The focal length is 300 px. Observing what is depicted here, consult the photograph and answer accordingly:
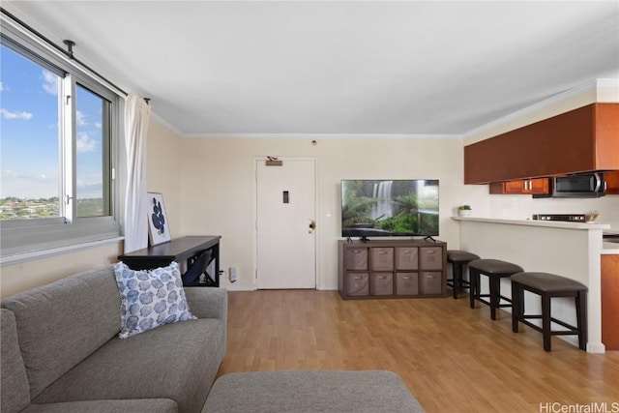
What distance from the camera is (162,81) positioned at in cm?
269

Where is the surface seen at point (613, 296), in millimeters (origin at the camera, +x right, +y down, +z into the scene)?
(2690, 796, 2658)

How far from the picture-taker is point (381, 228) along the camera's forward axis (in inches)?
177

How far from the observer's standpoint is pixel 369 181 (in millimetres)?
4473

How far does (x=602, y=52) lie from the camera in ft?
7.26

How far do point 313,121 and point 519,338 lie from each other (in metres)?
3.29

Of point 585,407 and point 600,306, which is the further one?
point 600,306

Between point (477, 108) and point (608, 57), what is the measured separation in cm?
126

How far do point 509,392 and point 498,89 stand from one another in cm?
260

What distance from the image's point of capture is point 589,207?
4.30 meters

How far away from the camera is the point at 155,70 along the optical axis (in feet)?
8.05

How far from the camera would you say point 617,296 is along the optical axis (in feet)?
8.72

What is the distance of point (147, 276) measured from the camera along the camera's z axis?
83.7 inches

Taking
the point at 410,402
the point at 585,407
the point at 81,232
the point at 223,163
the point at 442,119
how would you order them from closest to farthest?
the point at 410,402
the point at 585,407
the point at 81,232
the point at 442,119
the point at 223,163

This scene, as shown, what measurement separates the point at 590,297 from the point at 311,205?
3.26m

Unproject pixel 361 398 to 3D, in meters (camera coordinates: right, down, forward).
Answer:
(0.22, 0.83, 1.30)

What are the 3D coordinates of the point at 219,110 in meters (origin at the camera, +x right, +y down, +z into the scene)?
(-1.05, -1.11, 3.49)

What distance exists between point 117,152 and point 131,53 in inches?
40.4

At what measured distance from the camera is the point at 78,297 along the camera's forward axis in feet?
5.49

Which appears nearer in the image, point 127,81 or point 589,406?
point 589,406

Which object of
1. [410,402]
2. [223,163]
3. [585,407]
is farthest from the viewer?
[223,163]

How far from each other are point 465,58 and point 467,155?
9.05 ft

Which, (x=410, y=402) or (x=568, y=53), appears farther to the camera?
(x=568, y=53)
